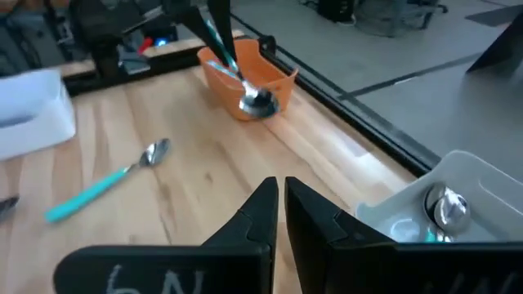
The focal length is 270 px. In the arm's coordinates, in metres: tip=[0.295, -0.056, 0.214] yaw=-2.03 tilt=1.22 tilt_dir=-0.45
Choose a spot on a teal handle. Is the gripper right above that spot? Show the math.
Teal handle: pixel (59, 212)
Spot straight below the gripper: below the picture
Error right in the picture ≈ -0.282 m
Error up in the picture ≈ 0.134 m
Picture right, in the arm's axes = (cos(yaw), sin(yaw)) = (cos(-2.03), sin(-2.03)) = (-0.443, -0.896)
Picture up, in the arm's axes = (-sin(yaw), cos(yaw)) = (0.896, -0.443)
Move = error right × picture right + error up × picture up = -0.282 × (-0.443, -0.896) + 0.134 × (0.896, -0.443) = (0.245, 0.193) m
Target = tip + move = (0.295, -0.056) + (0.245, 0.193) = (0.540, 0.137) m
Length of the move = √(0.245² + 0.193²) = 0.312 m
Lined up (within 0.02 m)? 0.312 ≥ 0.02, so no
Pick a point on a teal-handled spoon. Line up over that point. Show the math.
Teal-handled spoon: pixel (153, 155)
Spot straight below the gripper: below the picture
Error right in the picture ≈ -0.189 m
Error up in the picture ≈ 0.242 m
Picture right, in the arm's axes = (cos(yaw), sin(yaw)) = (cos(-2.03), sin(-2.03)) = (-0.443, -0.896)
Picture up, in the arm's axes = (-sin(yaw), cos(yaw)) = (0.896, -0.443)
Move = error right × picture right + error up × picture up = -0.189 × (-0.443, -0.896) + 0.242 × (0.896, -0.443) = (0.301, 0.062) m
Target = tip + move = (0.295, -0.056) + (0.301, 0.062) = (0.596, 0.006) m
Length of the move = √(0.301² + 0.062²) = 0.307 m
Lined up already (within 0.02 m)? 0.307 ≥ 0.02, so no
